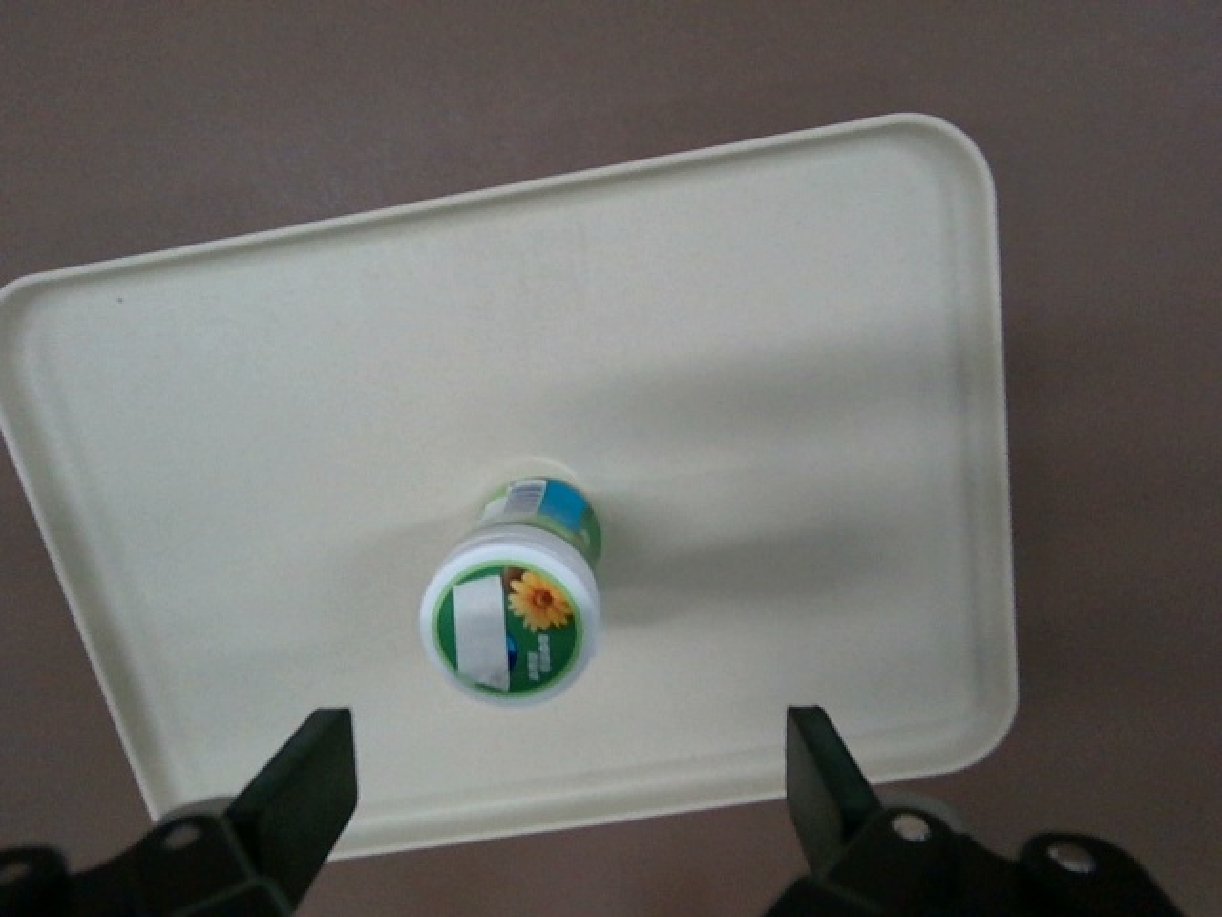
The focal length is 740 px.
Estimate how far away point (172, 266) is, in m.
0.277
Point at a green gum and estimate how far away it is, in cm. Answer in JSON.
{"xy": [512, 604], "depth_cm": 22.1}
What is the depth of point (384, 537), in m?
0.303
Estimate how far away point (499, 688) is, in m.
0.228
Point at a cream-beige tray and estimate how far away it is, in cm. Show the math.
Pixel: (802, 346)
Endpoints: (59, 574), (1005, 432)
Size in the image = √((1005 − 59)² + (574 − 432)²) = 957 px
Actual size ≈ 38.7 cm
Depth = focal length × actual size ÷ size in the image = 740 × 38.7 ÷ 957 = 29.9 cm
